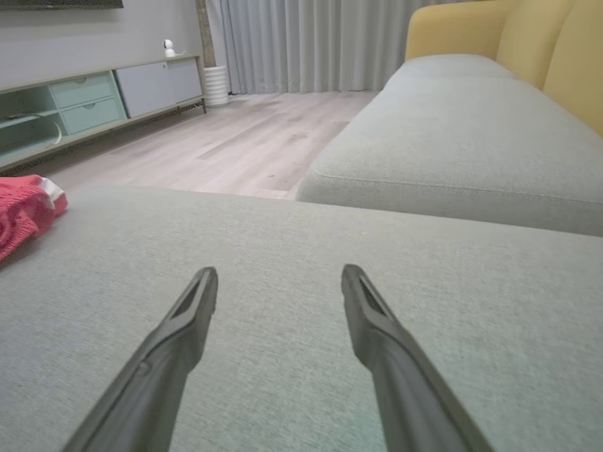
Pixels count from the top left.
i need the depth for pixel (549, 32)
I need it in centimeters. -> 126.7
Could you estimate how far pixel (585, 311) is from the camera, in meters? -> 0.206
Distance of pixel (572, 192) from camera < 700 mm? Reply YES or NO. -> YES
